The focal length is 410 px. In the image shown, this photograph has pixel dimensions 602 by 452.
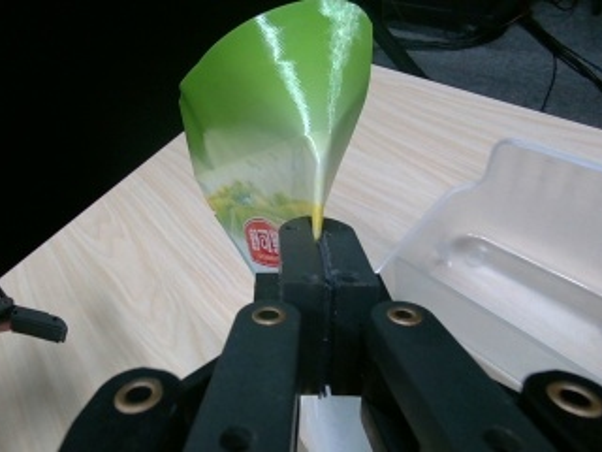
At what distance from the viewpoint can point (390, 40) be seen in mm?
1403

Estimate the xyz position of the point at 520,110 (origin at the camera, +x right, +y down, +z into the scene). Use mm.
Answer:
(197, -105, 379)

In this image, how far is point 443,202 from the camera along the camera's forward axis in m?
0.275

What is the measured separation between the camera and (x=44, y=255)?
1.436 ft

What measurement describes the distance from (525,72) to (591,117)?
0.888ft

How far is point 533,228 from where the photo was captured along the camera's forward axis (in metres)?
0.277

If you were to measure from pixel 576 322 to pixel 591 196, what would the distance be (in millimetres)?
83

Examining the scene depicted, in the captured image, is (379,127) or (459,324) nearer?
(459,324)

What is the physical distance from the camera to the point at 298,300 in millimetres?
81

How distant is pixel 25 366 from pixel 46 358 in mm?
21

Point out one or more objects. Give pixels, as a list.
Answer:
- clear tray (538, 274)
- pouch (285, 121)

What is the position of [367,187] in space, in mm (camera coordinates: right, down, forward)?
(60, -35, 373)

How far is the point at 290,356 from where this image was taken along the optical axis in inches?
2.44

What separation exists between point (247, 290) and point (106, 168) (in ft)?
1.472

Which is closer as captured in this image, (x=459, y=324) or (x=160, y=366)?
(x=459, y=324)

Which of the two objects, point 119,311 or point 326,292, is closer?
point 326,292

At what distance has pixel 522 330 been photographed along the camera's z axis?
0.874ft

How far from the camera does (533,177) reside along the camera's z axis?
24.9 cm
